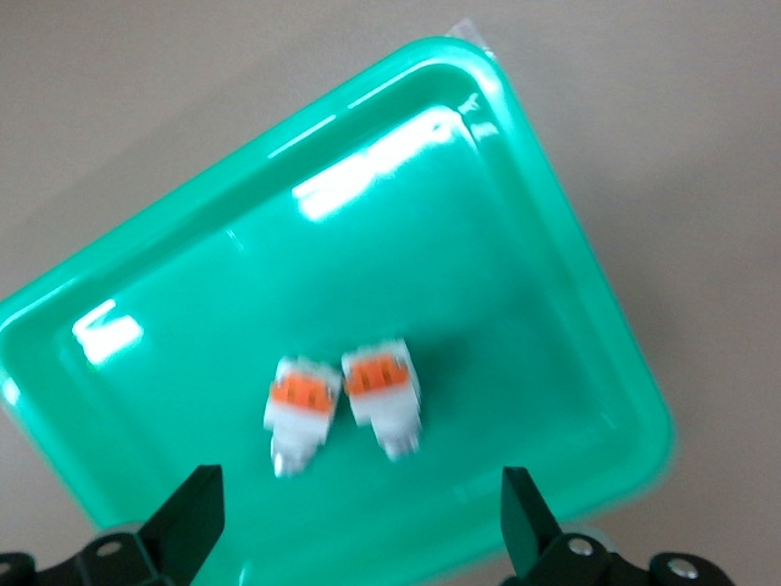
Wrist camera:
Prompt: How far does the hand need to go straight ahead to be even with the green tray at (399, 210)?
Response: about 0.110 metres

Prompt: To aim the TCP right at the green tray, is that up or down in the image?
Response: up

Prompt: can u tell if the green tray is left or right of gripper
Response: right

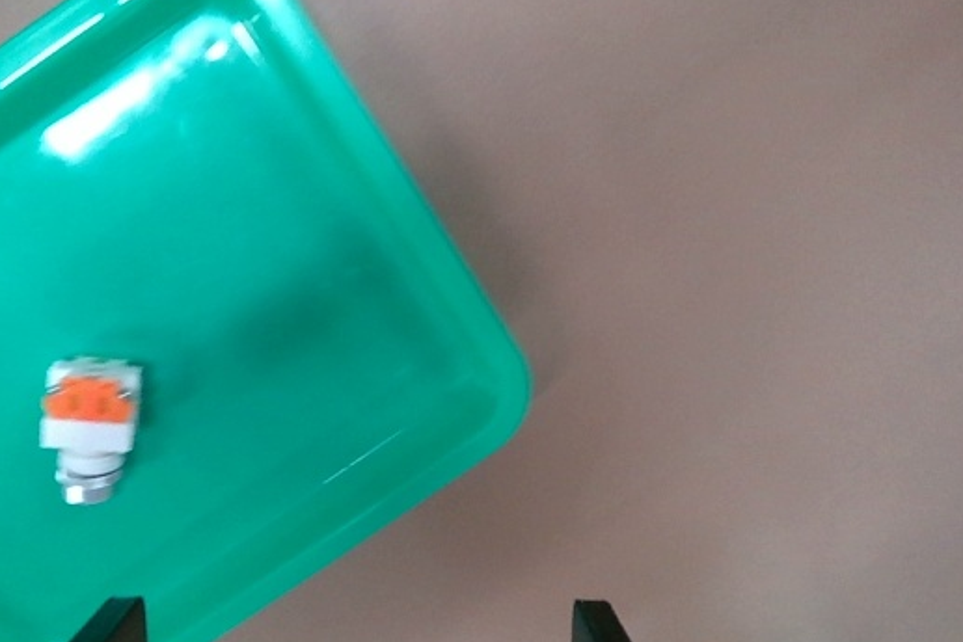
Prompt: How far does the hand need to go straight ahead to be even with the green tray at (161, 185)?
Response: about 0.164 metres

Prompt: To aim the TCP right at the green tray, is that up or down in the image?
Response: up

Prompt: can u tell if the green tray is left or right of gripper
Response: left

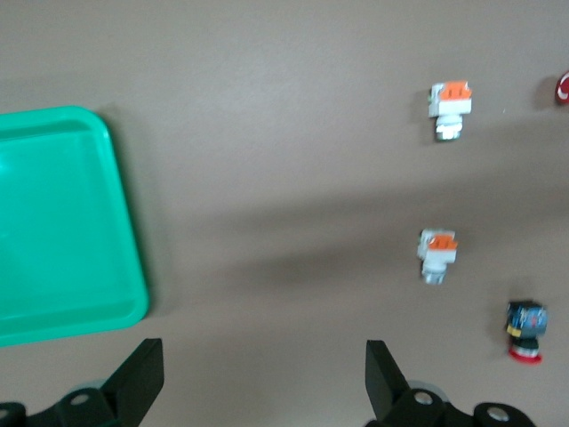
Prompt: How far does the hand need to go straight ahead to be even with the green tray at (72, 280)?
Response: about 0.268 metres

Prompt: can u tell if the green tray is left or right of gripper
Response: left

